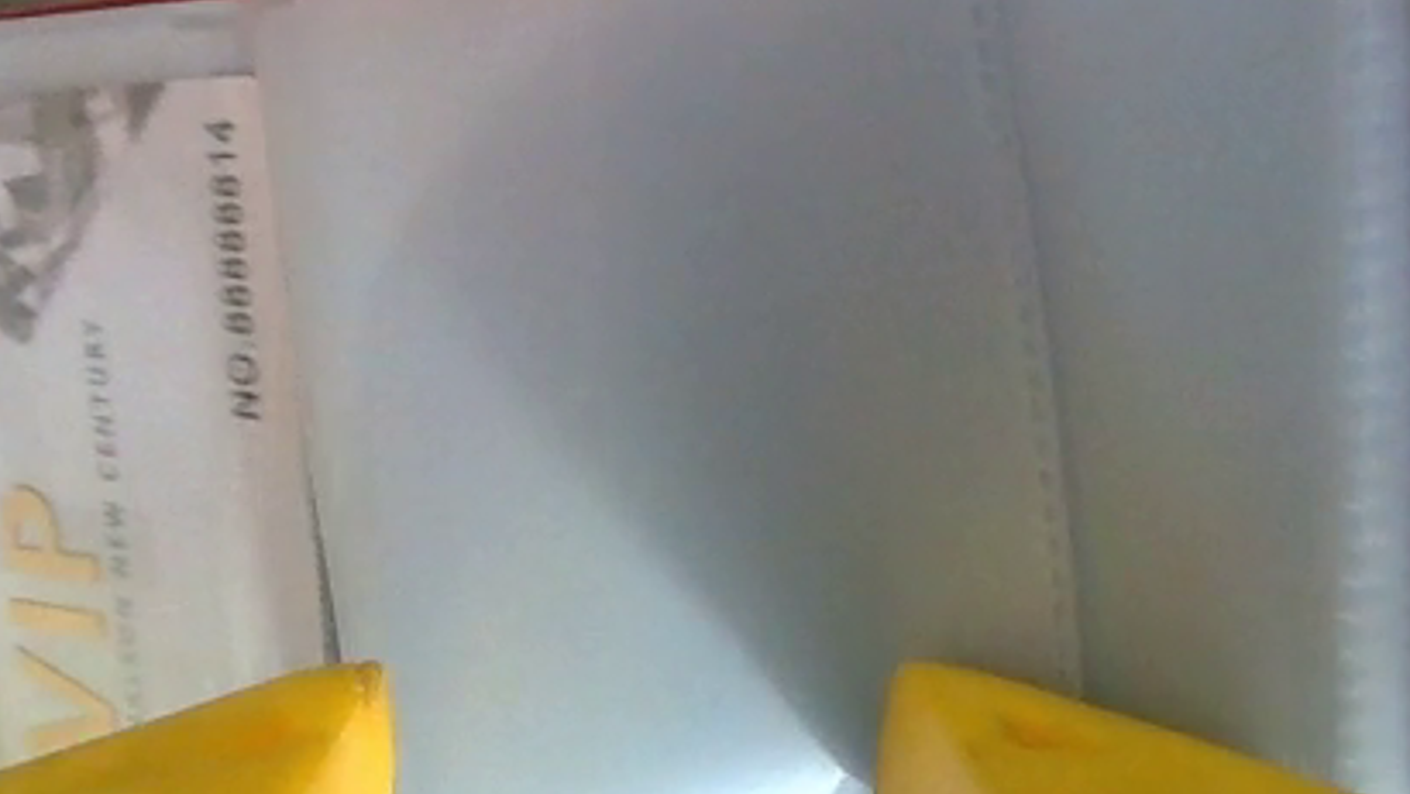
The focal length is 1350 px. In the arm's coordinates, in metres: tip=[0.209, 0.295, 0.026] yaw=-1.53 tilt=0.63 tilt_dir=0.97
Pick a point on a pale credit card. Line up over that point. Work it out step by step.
Pale credit card: at (91, 527)
Where the gripper would land: (656, 724)
Offset right in the image ≈ -0.057 m
Offset up in the image ≈ 0.005 m
Image right, in the arm's axes = (cos(yaw), sin(yaw)) = (cos(-1.53), sin(-1.53)) = (0.041, -0.999)
Image up, in the arm's axes = (-sin(yaw), cos(yaw)) = (0.999, 0.041)
Move = offset right · image right + offset up · image up = -0.057 · (0.041, -0.999) + 0.005 · (0.999, 0.041) = (0.003, 0.057) m
New position = tip + move = (0.209, 0.295) + (0.003, 0.057) = (0.212, 0.352) m
Distance to move = √(0.003² + 0.057²) = 0.057 m
Lined up before the move (within 0.02 m)? 0.057 ≥ 0.02, so no
